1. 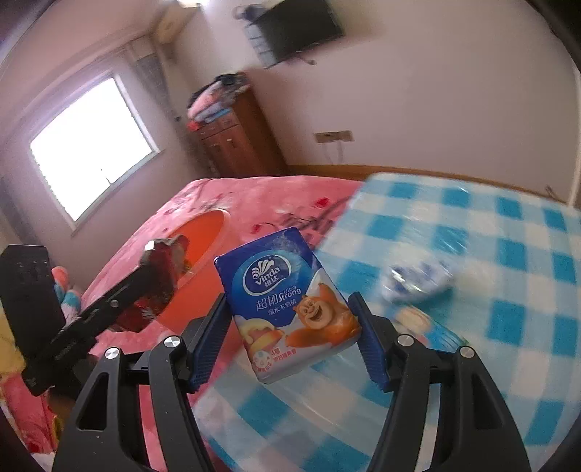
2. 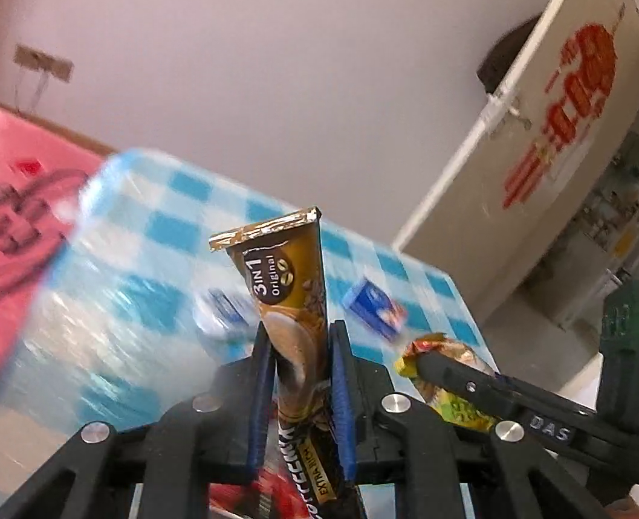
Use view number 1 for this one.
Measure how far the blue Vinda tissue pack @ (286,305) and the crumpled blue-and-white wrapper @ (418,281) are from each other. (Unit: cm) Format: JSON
{"estimate_cm": 21.1}
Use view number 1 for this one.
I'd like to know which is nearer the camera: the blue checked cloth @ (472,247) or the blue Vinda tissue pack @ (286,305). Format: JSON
{"estimate": "blue Vinda tissue pack"}
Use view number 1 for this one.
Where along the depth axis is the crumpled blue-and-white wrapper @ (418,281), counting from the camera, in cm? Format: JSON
{"estimate_cm": 24.0}
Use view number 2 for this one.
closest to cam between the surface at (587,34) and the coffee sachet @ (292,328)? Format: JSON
{"estimate": "coffee sachet @ (292,328)"}
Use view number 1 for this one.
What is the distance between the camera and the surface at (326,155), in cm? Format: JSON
{"estimate_cm": 181.3}
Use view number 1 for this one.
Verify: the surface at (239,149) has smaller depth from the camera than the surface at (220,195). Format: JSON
{"estimate": false}
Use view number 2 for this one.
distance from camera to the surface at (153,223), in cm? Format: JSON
{"estimate_cm": 37.8}
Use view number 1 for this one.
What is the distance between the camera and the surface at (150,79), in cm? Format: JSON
{"estimate_cm": 170.9}
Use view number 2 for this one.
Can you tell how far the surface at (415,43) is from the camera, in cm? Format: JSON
{"estimate_cm": 127.0}
